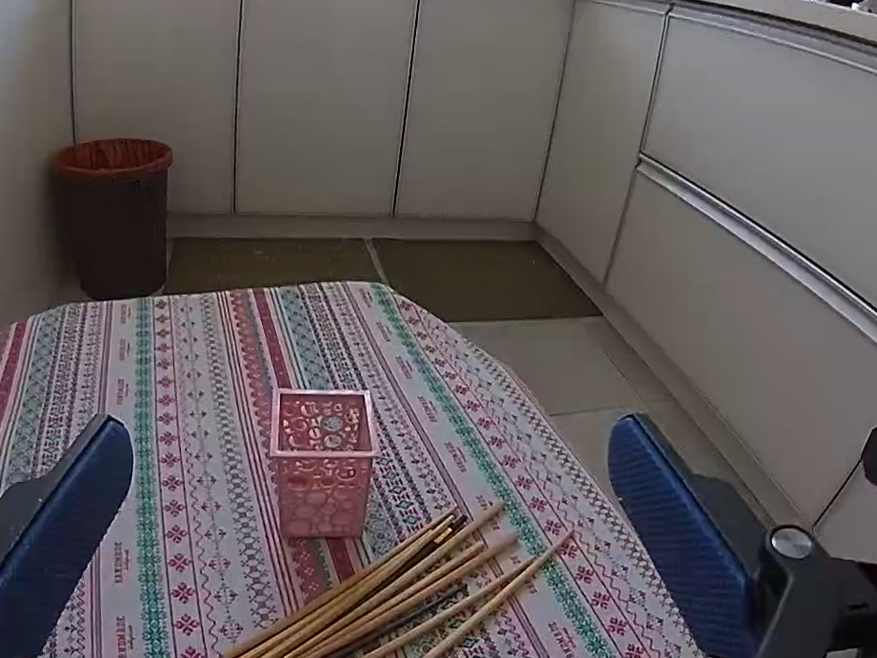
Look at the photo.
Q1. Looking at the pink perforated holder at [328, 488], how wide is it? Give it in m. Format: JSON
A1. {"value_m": 0.070}

